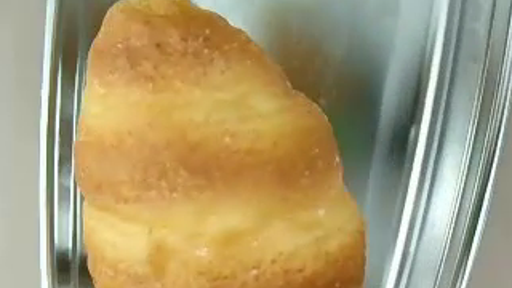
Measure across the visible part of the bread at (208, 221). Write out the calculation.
True size ≈ 4.6 cm
Edges: (84, 238), (353, 203)
Apparent size = sqrt((353 - 84)^2 + (238 - 203)^2) = 271 px
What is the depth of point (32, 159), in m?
0.229
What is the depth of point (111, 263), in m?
0.088
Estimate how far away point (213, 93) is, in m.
0.091
